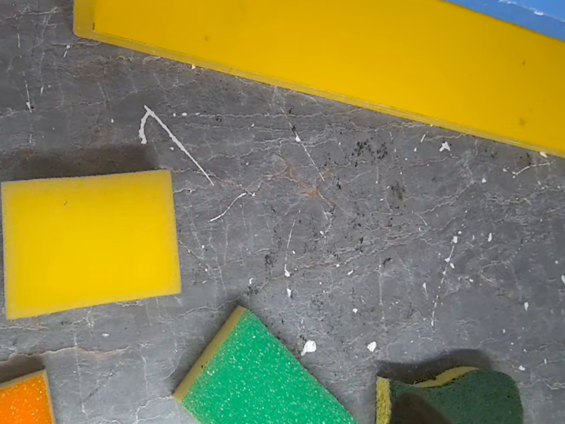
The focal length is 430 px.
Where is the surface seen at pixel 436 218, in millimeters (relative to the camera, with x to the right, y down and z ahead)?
(120, 3, 388)

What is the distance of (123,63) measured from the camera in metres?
0.28

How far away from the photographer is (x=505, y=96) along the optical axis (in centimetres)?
42.1

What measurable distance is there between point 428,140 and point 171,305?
0.25 meters

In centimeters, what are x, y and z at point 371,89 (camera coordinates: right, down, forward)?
(6.6, -9.1, 35.7)

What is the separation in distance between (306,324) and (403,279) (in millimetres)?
90

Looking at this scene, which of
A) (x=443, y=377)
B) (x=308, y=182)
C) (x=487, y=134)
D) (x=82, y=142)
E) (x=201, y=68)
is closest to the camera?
(x=82, y=142)

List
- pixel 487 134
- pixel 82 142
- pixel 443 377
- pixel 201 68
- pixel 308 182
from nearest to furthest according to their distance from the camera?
pixel 82 142, pixel 201 68, pixel 308 182, pixel 443 377, pixel 487 134

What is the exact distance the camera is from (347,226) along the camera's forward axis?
1.141 ft

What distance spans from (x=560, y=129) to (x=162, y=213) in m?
0.38

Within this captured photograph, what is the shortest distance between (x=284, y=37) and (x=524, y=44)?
0.24m

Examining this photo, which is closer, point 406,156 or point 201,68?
point 201,68

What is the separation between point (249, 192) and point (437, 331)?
0.597 ft

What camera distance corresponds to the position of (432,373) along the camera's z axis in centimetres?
37.0

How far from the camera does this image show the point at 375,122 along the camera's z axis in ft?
1.21

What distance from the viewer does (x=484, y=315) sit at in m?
0.40

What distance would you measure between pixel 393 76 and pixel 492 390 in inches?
9.11

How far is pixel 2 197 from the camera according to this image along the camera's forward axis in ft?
0.70

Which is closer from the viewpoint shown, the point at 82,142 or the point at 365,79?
the point at 82,142

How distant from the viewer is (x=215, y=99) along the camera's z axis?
12.15 inches

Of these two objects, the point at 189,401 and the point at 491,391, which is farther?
the point at 491,391

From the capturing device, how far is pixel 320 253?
33.5cm

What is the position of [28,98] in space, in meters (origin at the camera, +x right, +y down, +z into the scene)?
(-0.163, -0.068, 0.249)
